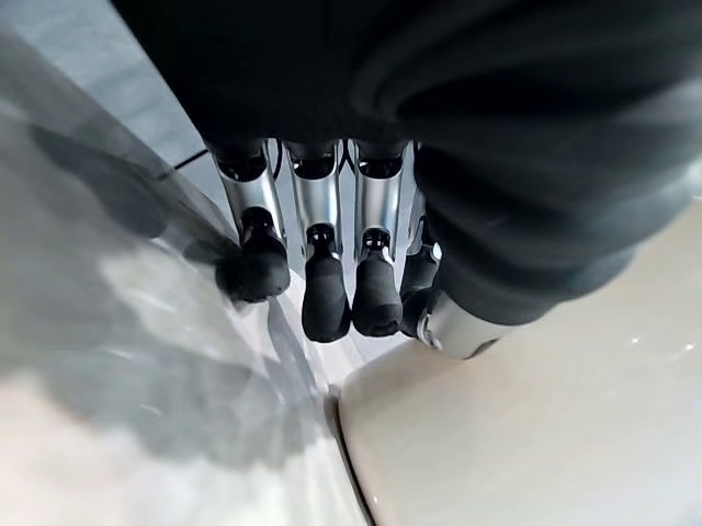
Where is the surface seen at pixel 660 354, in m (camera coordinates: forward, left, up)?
(0.077, -0.068, -0.016)

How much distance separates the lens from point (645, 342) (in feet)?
0.259

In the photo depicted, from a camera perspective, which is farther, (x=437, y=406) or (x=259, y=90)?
(x=437, y=406)

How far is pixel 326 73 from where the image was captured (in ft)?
0.197

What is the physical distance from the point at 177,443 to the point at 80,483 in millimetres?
17

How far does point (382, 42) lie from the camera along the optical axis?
0.048 m

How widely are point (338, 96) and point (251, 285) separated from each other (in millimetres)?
66

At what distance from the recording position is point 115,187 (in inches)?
2.76

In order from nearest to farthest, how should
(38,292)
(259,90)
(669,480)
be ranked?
1. (38,292)
2. (259,90)
3. (669,480)

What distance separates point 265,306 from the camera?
0.425 ft

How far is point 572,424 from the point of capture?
109 millimetres

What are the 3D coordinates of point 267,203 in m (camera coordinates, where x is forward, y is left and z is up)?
(0.133, 0.035, 0.031)

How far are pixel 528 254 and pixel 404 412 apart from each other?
8.3cm

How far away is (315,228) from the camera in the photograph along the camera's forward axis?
0.144 meters

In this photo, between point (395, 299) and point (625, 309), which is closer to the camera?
point (625, 309)

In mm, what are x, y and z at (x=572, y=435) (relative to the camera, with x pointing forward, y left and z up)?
(108, -67, -48)

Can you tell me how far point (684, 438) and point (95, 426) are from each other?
0.481 ft

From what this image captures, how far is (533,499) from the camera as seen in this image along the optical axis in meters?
0.106

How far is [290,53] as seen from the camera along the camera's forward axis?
0.184 ft

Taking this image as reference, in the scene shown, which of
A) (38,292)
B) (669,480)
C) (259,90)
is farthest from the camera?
(669,480)

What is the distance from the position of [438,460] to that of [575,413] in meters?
0.047

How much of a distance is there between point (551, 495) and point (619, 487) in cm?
1.9

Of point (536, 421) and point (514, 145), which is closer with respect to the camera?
point (514, 145)
